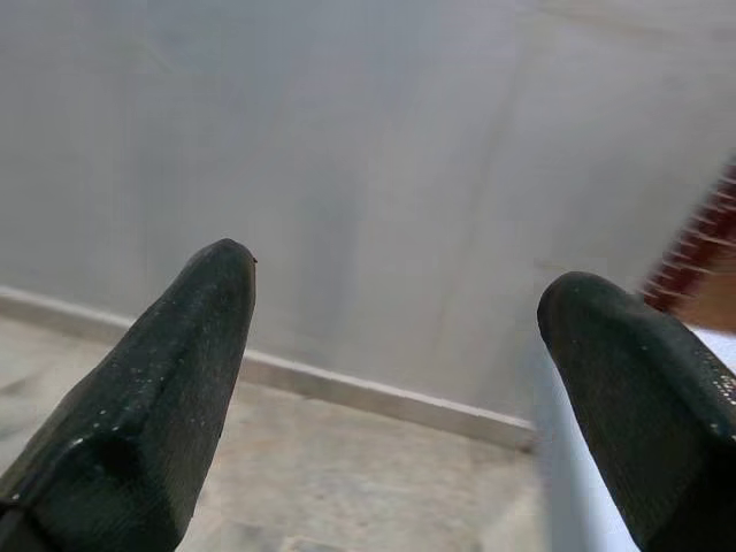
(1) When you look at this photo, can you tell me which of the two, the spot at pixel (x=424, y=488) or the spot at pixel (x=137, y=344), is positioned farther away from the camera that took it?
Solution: the spot at pixel (x=424, y=488)
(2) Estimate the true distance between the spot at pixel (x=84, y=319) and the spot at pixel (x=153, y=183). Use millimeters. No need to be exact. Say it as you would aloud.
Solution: three hundred ninety-four millimetres
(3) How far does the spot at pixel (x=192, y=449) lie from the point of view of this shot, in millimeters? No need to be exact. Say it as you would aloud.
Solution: sixty-nine millimetres
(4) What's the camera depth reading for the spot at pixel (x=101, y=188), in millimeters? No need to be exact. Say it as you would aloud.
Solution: eight hundred twenty-three millimetres
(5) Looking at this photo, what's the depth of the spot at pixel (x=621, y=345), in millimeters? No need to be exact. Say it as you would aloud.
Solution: seventy-two millimetres
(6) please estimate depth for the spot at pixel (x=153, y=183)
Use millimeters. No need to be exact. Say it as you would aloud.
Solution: eight hundred seven millimetres
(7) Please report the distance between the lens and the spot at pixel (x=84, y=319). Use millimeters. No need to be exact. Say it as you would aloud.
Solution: nine hundred ninety-one millimetres
